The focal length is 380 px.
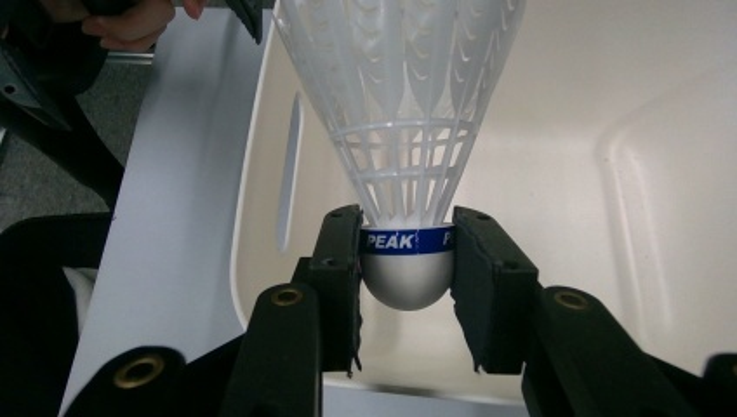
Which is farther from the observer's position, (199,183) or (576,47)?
(199,183)

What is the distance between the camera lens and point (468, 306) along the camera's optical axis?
8.4cm

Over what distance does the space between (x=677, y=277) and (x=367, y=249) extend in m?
0.253

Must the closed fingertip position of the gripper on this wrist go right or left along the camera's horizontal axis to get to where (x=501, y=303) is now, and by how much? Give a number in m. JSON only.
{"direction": "right", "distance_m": 0.017}

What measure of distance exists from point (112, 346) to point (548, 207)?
321mm

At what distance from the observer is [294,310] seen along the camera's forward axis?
0.065m

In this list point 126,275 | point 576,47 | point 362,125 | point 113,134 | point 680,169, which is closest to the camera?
point 362,125

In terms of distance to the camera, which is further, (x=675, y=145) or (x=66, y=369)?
(x=66, y=369)

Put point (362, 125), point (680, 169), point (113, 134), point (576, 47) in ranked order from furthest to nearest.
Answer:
point (113, 134) → point (680, 169) → point (576, 47) → point (362, 125)

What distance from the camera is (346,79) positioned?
0.069 meters

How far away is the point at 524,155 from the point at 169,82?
29.8 cm

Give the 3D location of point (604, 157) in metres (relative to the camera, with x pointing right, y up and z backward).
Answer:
(0.180, 0.039, -0.286)

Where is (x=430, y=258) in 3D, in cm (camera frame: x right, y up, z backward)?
(1.4, -1.1, -8.3)

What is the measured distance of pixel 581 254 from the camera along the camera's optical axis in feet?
0.869

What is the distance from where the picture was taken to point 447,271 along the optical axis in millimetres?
87

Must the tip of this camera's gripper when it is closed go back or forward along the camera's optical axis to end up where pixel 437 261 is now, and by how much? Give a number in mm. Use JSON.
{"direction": "back", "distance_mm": 28}

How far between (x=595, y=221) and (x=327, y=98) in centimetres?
26.5

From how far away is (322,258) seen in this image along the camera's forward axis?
7.7cm

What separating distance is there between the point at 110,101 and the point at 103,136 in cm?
11.0

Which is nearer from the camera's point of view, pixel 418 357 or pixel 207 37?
pixel 418 357

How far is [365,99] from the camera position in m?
0.070

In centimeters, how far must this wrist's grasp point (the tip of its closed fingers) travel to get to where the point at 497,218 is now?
18.4

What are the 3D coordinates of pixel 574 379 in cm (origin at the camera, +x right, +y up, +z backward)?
(2.8, -2.4, -5.2)

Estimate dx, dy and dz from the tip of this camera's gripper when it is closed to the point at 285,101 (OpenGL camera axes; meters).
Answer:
(-0.046, 0.055, -0.058)

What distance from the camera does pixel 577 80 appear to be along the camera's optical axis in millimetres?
248

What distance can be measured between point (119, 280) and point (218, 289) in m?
0.073

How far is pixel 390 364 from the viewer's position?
24.6 centimetres
